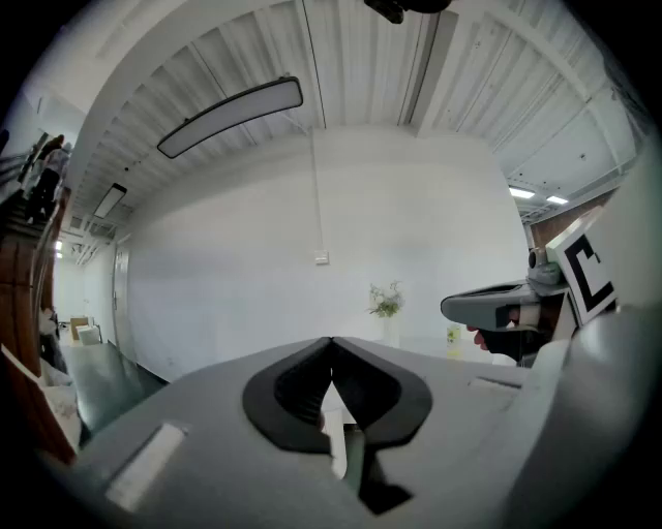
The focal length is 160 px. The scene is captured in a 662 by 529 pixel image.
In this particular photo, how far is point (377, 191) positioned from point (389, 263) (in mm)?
560

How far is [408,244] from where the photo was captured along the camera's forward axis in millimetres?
1013

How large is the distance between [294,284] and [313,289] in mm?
144

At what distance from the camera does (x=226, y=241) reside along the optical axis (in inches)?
46.31

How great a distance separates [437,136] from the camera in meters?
1.145

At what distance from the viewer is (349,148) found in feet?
3.917

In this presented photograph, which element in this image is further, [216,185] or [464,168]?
[216,185]

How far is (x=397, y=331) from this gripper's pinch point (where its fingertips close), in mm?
733

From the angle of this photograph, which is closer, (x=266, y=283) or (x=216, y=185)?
(x=266, y=283)

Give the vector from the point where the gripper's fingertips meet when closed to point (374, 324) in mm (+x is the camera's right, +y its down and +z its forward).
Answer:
(280, 351, 852)

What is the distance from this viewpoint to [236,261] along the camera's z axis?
1137 mm

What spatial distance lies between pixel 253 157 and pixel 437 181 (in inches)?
67.57

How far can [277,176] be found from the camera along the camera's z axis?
1218 mm

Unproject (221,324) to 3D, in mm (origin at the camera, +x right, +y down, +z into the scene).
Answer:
(-891, 504, 1076)

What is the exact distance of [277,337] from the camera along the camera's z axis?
1.020 m

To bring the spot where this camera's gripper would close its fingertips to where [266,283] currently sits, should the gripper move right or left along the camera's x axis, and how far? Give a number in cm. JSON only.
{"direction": "left", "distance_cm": 47.8}

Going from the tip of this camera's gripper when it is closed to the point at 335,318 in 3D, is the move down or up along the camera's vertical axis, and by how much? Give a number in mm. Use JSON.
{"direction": "down", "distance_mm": 313}

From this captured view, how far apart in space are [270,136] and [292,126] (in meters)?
0.254

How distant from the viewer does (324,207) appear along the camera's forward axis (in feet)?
3.680

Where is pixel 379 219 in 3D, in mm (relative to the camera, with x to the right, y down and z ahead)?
(344, -315, 1063)

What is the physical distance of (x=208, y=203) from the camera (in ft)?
4.173

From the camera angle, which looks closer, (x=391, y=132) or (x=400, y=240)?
(x=400, y=240)

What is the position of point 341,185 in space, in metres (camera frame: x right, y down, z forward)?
(0.085, -0.608, 1.135)

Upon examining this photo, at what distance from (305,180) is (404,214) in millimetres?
824

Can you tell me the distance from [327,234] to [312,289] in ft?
1.321
